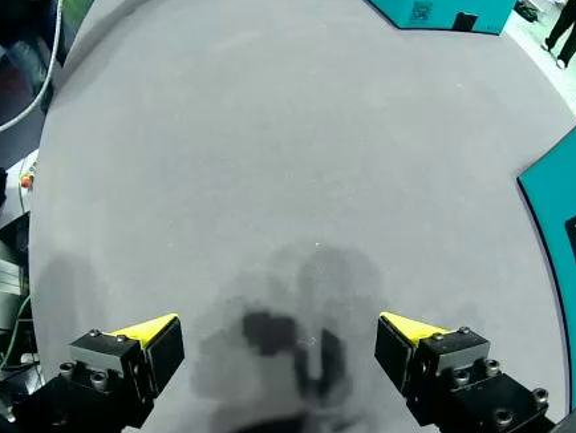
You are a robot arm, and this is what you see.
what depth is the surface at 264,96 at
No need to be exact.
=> Somewhere near 31 cm.
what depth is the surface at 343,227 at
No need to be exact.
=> Somewhere near 26 cm.
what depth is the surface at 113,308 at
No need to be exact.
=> Somewhere near 23 cm.
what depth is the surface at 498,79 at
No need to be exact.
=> Somewhere near 33 cm.
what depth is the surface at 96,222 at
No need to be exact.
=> Somewhere near 26 cm.
